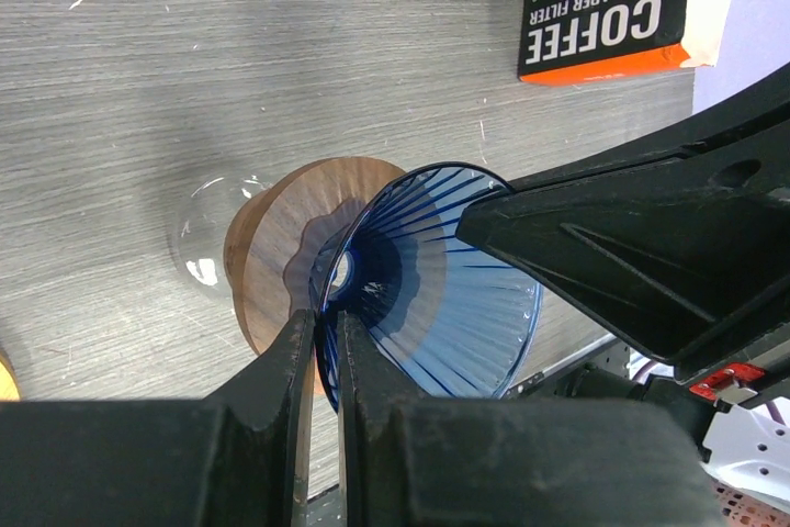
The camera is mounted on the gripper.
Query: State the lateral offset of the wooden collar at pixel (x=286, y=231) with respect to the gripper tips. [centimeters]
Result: 1.3 cm to the left
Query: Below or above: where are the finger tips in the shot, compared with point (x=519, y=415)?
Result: above
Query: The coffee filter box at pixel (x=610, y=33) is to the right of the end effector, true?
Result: yes
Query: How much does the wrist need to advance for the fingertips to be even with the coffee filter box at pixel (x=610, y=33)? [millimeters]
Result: approximately 280 mm
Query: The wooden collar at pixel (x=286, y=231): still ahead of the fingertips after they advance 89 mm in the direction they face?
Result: no
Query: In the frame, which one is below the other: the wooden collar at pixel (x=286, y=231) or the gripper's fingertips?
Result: the gripper's fingertips
